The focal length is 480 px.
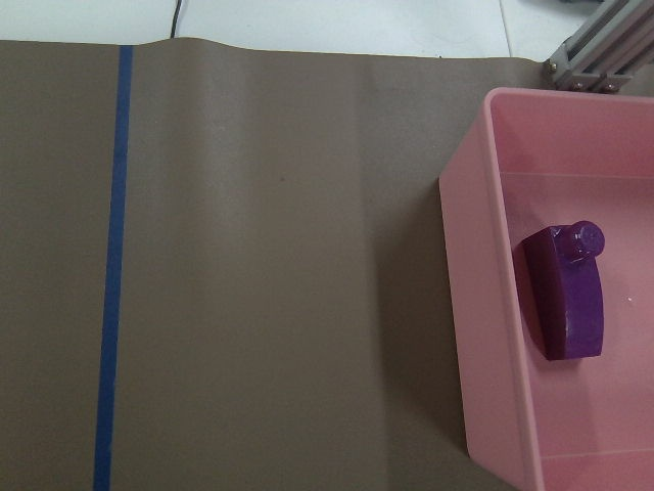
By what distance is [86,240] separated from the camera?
33.6 cm

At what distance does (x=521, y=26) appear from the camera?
0.591 metres

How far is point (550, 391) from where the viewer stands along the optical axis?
1.165 feet

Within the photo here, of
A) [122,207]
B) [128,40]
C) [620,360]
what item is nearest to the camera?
[122,207]

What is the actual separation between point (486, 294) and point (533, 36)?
17.45 inches

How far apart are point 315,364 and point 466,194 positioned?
15.8 cm

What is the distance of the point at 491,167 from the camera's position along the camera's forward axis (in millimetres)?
284

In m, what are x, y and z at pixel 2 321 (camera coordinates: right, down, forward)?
(-0.216, 0.049, 0.315)

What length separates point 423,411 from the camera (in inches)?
13.30

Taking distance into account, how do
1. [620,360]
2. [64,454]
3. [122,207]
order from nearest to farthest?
[64,454] < [122,207] < [620,360]

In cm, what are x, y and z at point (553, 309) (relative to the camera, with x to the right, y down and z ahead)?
(16.7, 4.5, 35.1)

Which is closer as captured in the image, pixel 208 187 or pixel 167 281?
pixel 167 281

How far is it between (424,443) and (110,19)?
521 mm

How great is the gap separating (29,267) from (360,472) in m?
0.266

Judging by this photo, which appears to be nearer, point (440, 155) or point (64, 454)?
point (64, 454)

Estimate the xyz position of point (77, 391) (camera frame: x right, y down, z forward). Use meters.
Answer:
(-0.164, 0.093, 0.310)

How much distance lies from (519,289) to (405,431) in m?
0.141

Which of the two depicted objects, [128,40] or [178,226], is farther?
[128,40]

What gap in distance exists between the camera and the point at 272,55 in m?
0.399

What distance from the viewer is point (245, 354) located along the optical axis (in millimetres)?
331

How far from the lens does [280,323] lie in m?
0.340

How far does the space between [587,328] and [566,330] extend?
0.016 m

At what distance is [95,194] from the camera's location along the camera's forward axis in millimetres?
346
